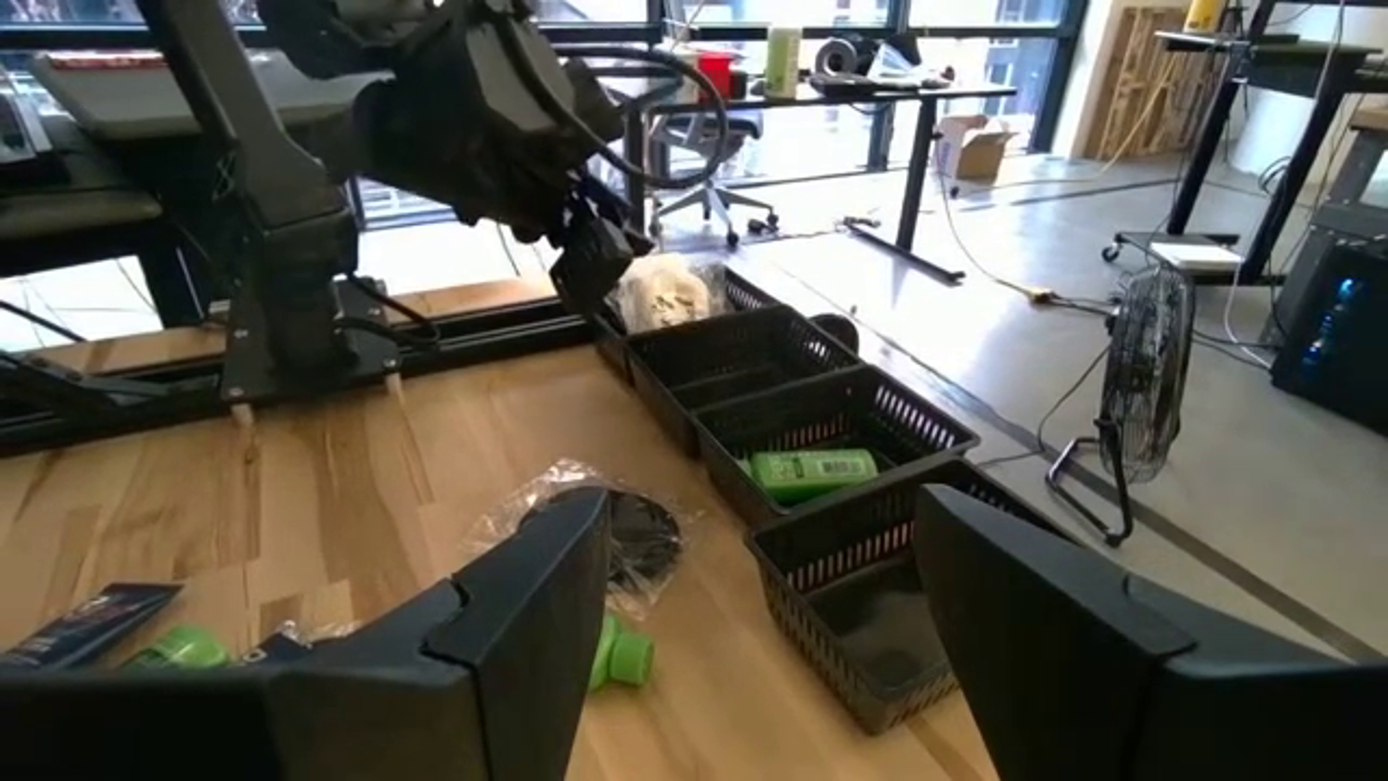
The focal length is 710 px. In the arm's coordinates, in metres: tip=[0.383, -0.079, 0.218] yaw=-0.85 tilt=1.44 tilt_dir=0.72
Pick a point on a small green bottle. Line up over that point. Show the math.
Small green bottle: at (797, 476)
Going straight down, the gripper lands: below the picture
Error right in the picture ≈ 0.044 m
Error up in the picture ≈ 0.287 m
Picture right, in the arm's axes = (cos(yaw), sin(yaw)) = (cos(-0.85), sin(-0.85)) = (0.660, -0.751)
Picture up, in the arm's axes = (-sin(yaw), cos(yaw)) = (0.751, 0.660)
Move = error right × picture right + error up × picture up = 0.044 × (0.660, -0.751) + 0.287 × (0.751, 0.660) = (0.245, 0.156) m
Goal = tip + move = (0.383, -0.079) + (0.245, 0.156) = (0.628, 0.077) m
Distance to move = √(0.245² + 0.156²) = 0.290 m
Lined up before moving (within 0.02 m)? 0.290 ≥ 0.02, so no
